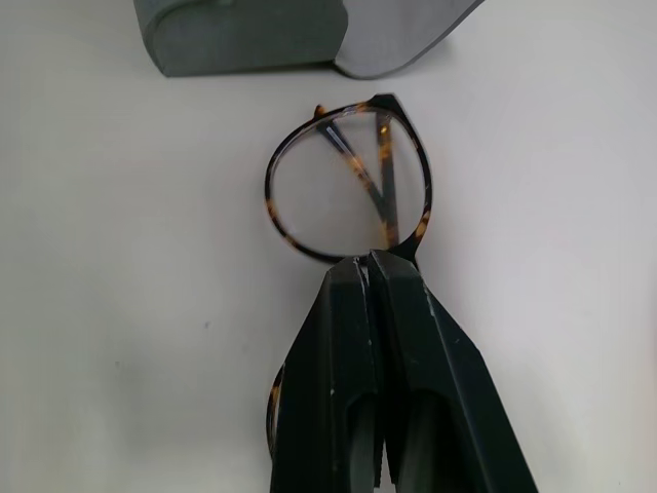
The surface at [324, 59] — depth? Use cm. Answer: approximately 13.5 centimeters
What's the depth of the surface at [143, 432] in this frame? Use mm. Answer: approximately 91 millimeters
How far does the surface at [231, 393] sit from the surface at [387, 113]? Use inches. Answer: approximately 4.1 inches
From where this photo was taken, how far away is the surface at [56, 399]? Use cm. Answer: approximately 8.7 centimeters
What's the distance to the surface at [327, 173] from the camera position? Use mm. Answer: approximately 127 millimeters
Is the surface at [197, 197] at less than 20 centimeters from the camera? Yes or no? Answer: yes
